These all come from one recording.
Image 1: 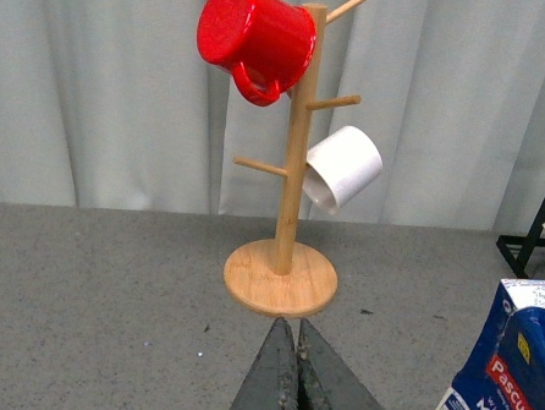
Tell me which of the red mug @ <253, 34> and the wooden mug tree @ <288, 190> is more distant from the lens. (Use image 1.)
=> wooden mug tree
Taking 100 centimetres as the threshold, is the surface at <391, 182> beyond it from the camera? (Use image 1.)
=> No
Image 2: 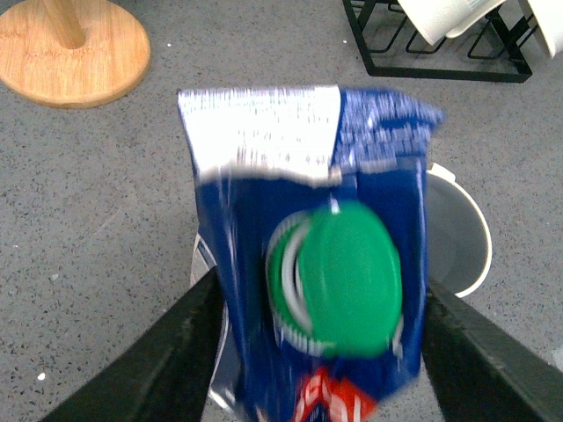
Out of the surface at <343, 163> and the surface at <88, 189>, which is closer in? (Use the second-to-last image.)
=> surface at <343, 163>
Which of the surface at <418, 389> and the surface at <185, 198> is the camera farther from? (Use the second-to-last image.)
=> surface at <185, 198>
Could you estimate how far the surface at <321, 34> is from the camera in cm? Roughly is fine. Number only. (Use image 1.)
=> 43
